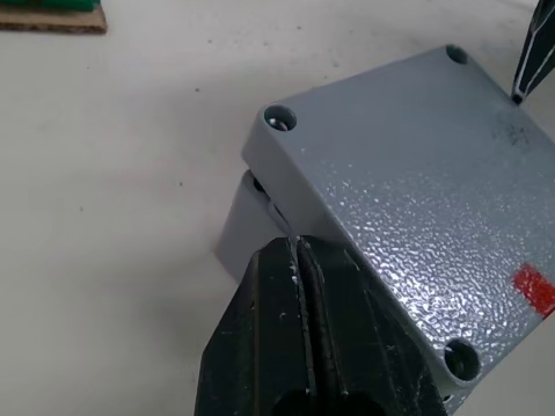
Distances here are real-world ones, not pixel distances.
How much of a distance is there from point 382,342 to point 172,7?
0.17 metres

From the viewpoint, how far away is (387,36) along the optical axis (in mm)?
224

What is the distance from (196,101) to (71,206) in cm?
6.1

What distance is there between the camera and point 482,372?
0.09 meters

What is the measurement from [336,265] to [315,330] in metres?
0.02

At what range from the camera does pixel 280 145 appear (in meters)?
0.10

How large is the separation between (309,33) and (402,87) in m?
0.11

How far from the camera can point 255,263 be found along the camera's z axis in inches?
3.52

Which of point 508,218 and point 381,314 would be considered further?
point 508,218

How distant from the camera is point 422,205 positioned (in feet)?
0.33

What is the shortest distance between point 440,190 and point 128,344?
87mm

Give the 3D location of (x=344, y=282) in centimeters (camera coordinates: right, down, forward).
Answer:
(1.2, 1.3, 8.3)

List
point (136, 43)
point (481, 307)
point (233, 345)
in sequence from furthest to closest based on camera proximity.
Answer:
1. point (136, 43)
2. point (481, 307)
3. point (233, 345)

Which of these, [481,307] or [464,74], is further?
[464,74]

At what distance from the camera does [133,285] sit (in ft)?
0.41

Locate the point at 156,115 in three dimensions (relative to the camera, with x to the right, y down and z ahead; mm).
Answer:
(-42, -33, 159)

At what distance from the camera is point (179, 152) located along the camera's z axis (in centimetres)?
15.3

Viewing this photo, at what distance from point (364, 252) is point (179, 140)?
0.09m

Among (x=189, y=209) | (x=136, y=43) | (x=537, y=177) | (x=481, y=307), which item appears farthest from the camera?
(x=136, y=43)

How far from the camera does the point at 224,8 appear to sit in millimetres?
200

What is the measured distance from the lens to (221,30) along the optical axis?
0.631 ft

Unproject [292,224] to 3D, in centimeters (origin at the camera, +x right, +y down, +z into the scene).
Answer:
(0.3, 0.4, 10.5)
